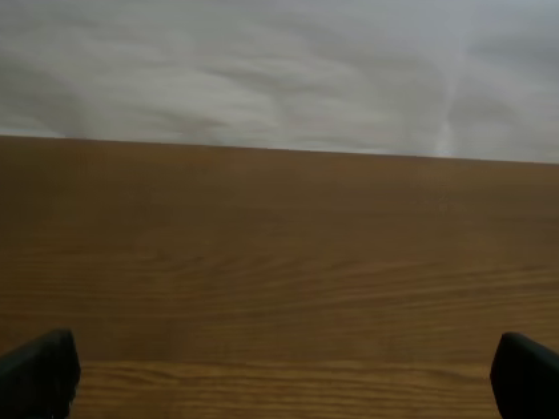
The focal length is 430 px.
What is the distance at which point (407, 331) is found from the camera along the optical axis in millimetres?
347

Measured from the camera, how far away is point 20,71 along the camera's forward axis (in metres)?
0.580

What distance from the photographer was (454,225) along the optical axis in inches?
19.44

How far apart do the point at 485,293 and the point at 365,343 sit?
138 mm

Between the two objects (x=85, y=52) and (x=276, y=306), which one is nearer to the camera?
(x=276, y=306)

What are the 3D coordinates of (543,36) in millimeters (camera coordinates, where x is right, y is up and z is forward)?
(358, 234, 574)

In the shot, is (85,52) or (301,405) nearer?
(301,405)

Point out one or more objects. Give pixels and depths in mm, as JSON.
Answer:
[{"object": "plain white wall", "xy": [289, 39], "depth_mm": 570}]

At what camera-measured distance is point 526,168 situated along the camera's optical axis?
646 millimetres

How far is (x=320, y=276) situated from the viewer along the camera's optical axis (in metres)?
0.402

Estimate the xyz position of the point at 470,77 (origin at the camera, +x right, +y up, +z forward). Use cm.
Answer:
(27.0, 18.6, 60.1)

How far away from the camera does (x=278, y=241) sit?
17.54 inches

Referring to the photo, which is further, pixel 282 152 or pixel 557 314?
pixel 282 152

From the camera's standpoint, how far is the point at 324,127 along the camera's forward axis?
63.6cm

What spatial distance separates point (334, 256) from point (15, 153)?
1.500 feet

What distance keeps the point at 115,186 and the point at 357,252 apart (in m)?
0.297

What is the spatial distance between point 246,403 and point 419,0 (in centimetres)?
51.9

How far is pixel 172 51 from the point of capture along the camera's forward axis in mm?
574
